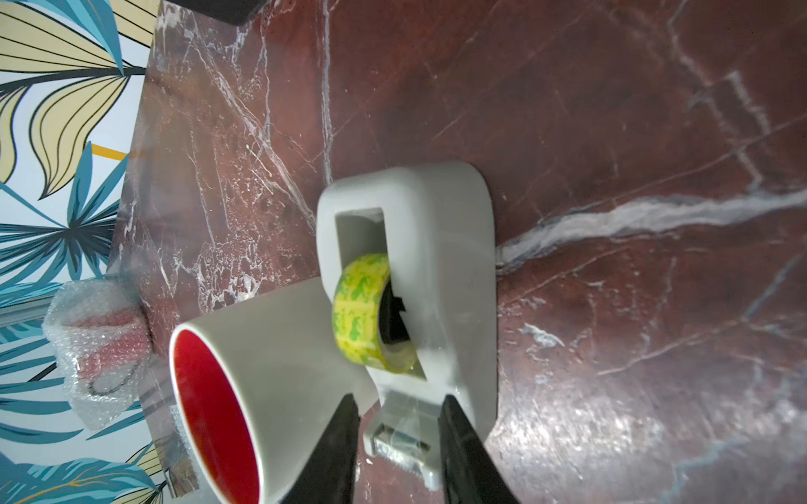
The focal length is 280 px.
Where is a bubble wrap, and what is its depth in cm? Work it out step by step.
Location: (93, 326)
Opposite edges: (78, 281), (124, 409)
Size in the image = sqrt((124 - 78)^2 + (409 - 281)^2) = 136 px
Physical size: about 21.1 cm
Distance from the camera = focal length * physical size / size in the image = 280 * 21.1 / 136 = 43.4 cm
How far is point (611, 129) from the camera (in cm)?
9.2
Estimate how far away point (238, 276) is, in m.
0.261
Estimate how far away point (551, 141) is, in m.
0.103
